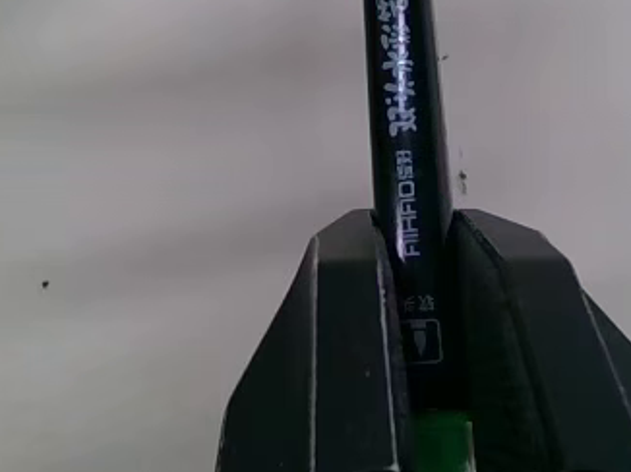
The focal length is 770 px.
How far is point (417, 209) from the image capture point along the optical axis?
9.2 centimetres

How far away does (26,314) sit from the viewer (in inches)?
7.11

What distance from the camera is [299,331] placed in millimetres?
70

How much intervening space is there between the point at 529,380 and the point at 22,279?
14.8 centimetres

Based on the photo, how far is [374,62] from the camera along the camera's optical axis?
97 millimetres

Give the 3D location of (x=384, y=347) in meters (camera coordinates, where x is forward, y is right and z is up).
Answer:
(0.068, 0.006, -0.010)

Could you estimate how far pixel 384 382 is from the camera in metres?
0.065

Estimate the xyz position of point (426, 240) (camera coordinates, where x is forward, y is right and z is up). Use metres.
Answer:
(0.091, 0.013, 0.000)

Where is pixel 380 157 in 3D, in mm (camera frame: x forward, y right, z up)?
(94, 8, 10)

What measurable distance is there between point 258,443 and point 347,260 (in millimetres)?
22

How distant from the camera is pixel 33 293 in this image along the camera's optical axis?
183mm

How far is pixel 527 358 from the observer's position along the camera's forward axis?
0.066 m

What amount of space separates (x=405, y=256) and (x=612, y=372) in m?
0.030

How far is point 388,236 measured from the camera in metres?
0.091

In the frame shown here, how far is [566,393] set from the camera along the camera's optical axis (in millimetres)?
63
